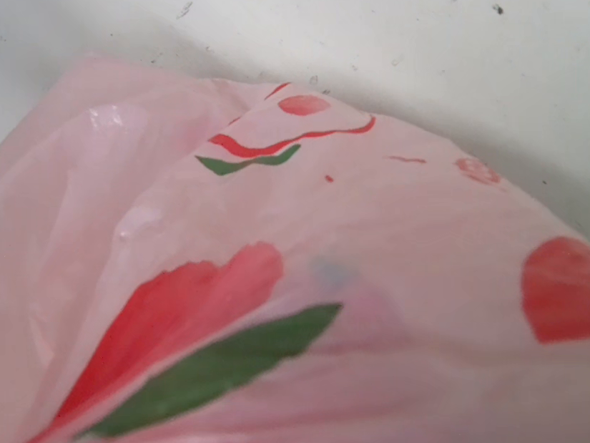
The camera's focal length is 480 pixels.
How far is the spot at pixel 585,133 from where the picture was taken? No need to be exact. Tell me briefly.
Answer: Seen from the camera, the spot at pixel 585,133 lies at a depth of 0.25 m.
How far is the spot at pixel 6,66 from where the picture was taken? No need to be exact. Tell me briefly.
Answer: Seen from the camera, the spot at pixel 6,66 lies at a depth of 0.28 m.
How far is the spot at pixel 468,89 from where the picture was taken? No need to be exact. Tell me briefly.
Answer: Seen from the camera, the spot at pixel 468,89 lies at a depth of 0.26 m.
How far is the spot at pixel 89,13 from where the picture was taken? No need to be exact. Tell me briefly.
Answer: Seen from the camera, the spot at pixel 89,13 lies at a depth of 0.29 m.
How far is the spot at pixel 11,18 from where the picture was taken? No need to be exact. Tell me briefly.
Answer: Seen from the camera, the spot at pixel 11,18 lies at a depth of 0.29 m.
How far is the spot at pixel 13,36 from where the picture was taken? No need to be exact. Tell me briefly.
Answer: Seen from the camera, the spot at pixel 13,36 lies at a depth of 0.28 m.
